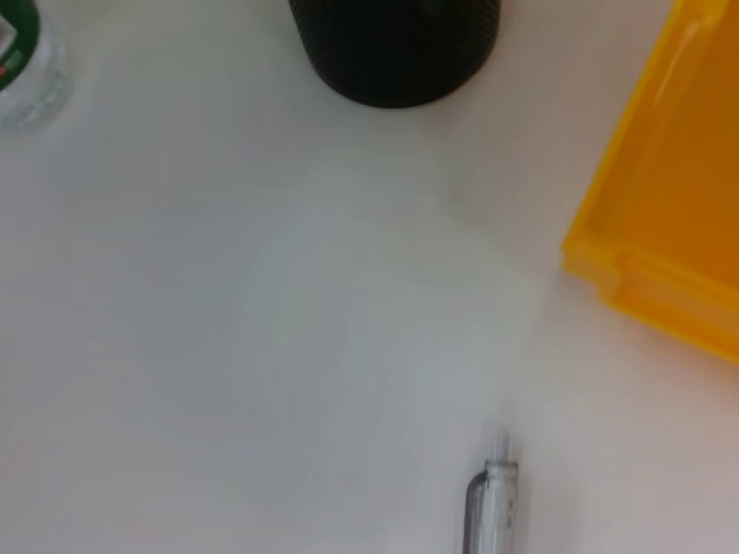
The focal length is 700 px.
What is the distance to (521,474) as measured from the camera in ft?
0.768

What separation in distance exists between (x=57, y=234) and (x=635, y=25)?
24.1cm

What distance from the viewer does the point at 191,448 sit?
24.8cm

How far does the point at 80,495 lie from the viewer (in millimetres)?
248

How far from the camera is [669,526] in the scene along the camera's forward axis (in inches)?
8.87

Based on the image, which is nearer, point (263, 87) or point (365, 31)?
point (365, 31)

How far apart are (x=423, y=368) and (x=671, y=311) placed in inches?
3.29

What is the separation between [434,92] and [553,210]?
0.065m

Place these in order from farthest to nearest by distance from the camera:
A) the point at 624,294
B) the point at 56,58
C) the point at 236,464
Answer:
the point at 56,58
the point at 236,464
the point at 624,294

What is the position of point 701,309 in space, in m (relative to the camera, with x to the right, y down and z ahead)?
(0.091, 0.009, 0.198)

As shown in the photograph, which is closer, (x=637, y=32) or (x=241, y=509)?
(x=241, y=509)

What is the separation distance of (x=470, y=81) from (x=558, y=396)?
12.7 cm

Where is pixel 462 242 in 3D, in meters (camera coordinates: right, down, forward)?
(0.032, -0.013, 0.259)

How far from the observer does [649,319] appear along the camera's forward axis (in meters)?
0.217

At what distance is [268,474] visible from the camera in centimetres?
24.3

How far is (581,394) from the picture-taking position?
23.9 cm

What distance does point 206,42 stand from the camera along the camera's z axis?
296 mm

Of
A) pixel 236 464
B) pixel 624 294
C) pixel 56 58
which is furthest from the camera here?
pixel 56 58

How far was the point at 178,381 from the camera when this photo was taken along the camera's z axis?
25.6 centimetres

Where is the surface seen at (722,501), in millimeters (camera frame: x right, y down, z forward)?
(110, 71, 226)

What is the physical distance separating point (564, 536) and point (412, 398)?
0.065m

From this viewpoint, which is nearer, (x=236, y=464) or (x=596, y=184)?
(x=596, y=184)

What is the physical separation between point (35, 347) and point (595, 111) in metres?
0.230
